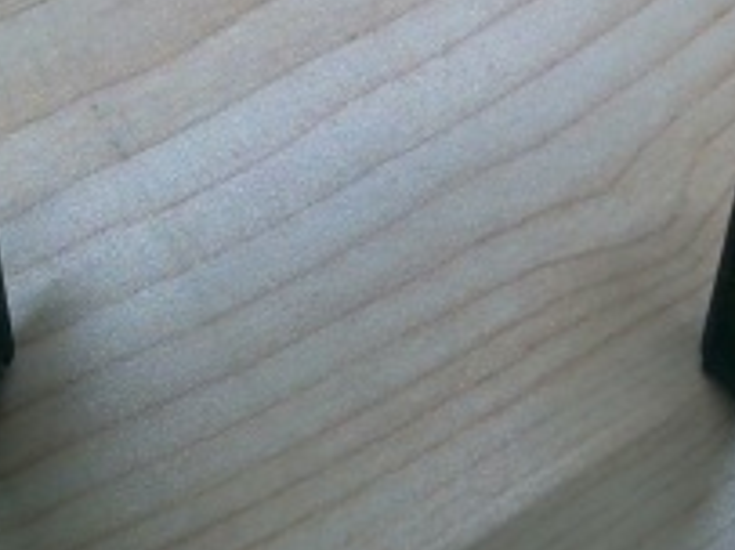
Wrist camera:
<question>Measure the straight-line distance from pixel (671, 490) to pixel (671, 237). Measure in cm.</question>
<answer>The estimated distance from pixel (671, 237) to pixel (671, 490) is 3.3 cm.</answer>
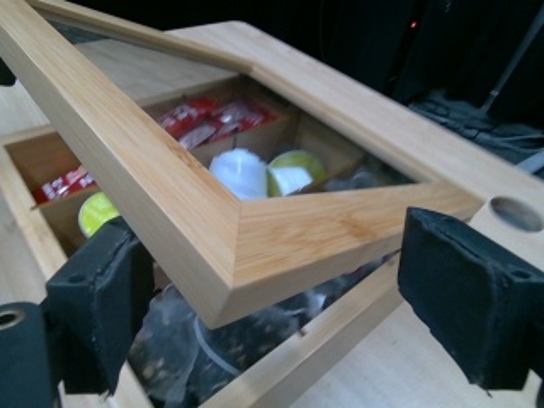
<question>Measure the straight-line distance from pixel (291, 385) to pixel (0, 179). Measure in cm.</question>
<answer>The estimated distance from pixel (0, 179) to pixel (291, 385) is 19.6 cm.</answer>
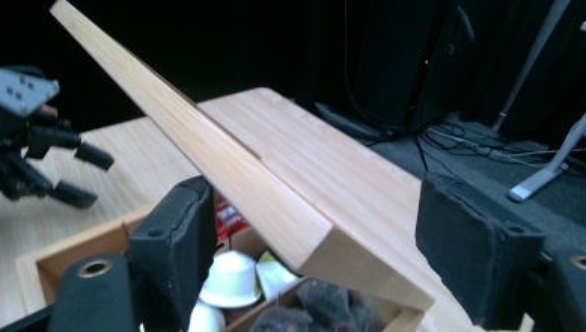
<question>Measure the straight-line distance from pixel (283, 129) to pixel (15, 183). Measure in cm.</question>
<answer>The estimated distance from pixel (15, 183) to pixel (283, 129) is 38.6 cm.</answer>
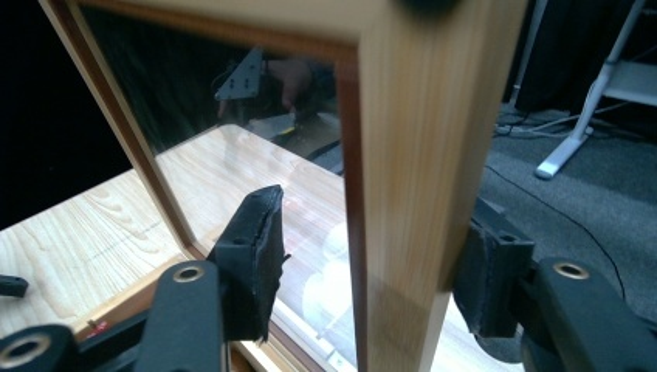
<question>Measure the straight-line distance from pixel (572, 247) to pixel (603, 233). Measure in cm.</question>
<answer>The estimated distance from pixel (603, 233) to pixel (572, 247) is 14.8 cm.</answer>
